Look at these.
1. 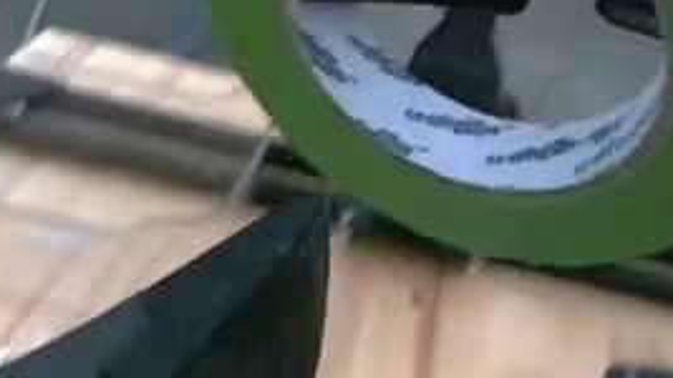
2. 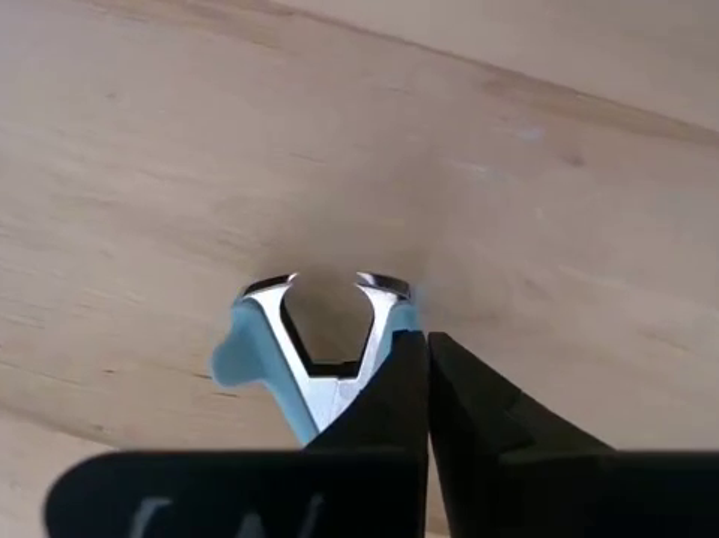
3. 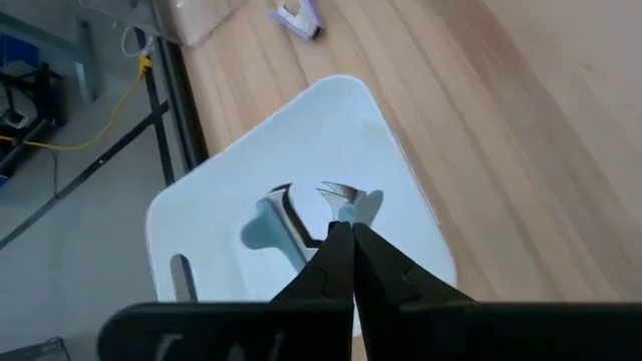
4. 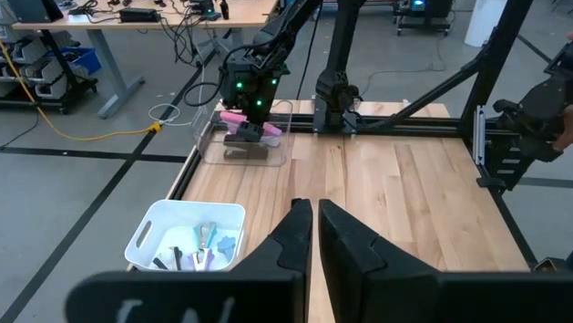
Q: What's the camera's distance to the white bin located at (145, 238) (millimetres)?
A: 570 millimetres.
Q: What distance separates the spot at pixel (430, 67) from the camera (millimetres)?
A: 2982 millimetres.
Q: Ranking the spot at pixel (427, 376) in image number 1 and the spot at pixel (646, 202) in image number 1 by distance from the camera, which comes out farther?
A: The spot at pixel (427, 376) in image number 1.
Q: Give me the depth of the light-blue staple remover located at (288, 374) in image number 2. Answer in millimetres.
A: 136 millimetres.
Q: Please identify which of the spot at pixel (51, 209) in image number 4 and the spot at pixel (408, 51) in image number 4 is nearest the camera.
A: The spot at pixel (51, 209) in image number 4.
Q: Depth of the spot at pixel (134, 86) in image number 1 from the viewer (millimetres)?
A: 794 millimetres.
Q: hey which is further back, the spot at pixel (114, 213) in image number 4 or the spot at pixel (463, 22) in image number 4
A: The spot at pixel (463, 22) in image number 4.
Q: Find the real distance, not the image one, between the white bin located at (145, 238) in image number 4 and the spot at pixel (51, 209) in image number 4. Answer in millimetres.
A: 1766 millimetres.
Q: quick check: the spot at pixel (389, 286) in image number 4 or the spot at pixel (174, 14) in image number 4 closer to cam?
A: The spot at pixel (389, 286) in image number 4.
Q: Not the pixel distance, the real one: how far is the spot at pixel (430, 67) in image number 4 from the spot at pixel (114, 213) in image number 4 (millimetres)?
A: 3060 millimetres.
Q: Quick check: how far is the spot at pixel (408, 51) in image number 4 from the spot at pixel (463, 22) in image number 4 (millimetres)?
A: 1337 millimetres.
